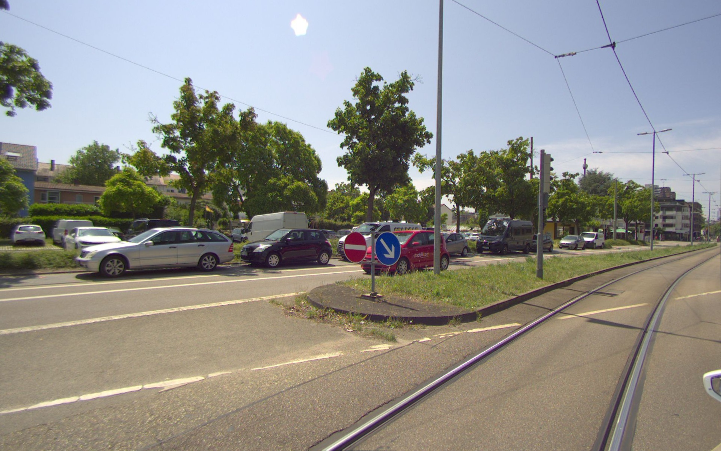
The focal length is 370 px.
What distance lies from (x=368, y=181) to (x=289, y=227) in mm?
6534

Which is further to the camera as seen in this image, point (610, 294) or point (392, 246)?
point (610, 294)

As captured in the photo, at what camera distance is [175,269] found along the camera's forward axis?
1275cm

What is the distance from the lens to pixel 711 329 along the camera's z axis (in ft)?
20.0

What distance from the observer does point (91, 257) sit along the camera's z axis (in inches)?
404

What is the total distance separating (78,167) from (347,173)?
79302mm

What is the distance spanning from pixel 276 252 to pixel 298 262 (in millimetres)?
2033

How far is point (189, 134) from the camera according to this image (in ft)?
46.3

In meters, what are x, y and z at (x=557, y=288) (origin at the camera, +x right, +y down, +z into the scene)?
(5.22, 1.55, 9.95)

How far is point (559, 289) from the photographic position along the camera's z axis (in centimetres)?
970

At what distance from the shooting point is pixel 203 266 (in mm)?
12444

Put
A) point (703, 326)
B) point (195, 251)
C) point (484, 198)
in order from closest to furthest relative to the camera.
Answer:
1. point (703, 326)
2. point (195, 251)
3. point (484, 198)

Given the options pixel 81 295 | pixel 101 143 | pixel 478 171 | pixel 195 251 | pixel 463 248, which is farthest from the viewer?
pixel 101 143

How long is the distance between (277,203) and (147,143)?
24933 mm

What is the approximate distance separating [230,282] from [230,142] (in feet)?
20.0

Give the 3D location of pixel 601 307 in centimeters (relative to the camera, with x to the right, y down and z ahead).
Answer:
(495, 159, 768)

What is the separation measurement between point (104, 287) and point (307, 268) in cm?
659

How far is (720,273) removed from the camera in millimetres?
15189

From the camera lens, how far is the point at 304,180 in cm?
4904

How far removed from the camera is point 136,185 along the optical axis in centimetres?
3364

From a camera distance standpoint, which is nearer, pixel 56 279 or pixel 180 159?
pixel 56 279

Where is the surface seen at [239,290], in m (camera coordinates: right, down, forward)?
(-2.89, 1.39, 8.63)

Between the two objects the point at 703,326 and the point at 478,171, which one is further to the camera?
the point at 478,171
